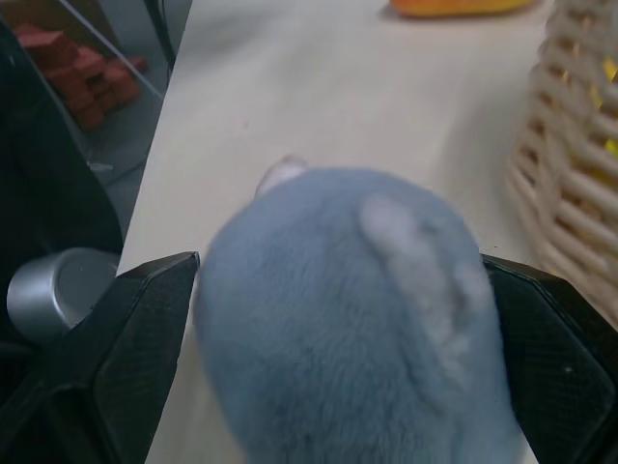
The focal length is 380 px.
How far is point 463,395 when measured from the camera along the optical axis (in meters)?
0.067

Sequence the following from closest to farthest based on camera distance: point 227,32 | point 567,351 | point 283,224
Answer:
point 567,351
point 283,224
point 227,32

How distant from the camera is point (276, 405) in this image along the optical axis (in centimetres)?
6.7

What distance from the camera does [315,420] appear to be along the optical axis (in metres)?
0.065

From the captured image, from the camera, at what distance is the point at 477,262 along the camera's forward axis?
0.076 metres

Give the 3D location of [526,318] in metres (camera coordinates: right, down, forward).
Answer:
(0.042, 0.016, 0.072)

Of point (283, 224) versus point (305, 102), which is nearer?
point (283, 224)

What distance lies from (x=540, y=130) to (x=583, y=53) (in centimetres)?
3.0

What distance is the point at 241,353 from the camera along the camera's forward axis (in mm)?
73

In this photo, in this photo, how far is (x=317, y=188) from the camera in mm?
89

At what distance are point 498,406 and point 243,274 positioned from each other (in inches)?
2.20

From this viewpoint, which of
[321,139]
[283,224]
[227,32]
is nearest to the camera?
[283,224]

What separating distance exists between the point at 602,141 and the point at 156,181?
194mm

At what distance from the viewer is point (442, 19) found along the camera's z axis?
0.273 metres

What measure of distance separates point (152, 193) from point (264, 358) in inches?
6.27

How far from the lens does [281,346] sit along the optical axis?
71 mm

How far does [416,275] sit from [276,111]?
0.184 metres

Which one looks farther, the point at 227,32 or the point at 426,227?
the point at 227,32

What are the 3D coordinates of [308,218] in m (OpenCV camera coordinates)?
(0.001, -0.003, 0.083)

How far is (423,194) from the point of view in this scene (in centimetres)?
8.2

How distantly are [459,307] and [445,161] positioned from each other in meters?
0.124

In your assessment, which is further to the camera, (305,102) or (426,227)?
(305,102)

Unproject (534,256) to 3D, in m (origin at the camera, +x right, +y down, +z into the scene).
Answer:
(0.081, 0.009, 0.134)
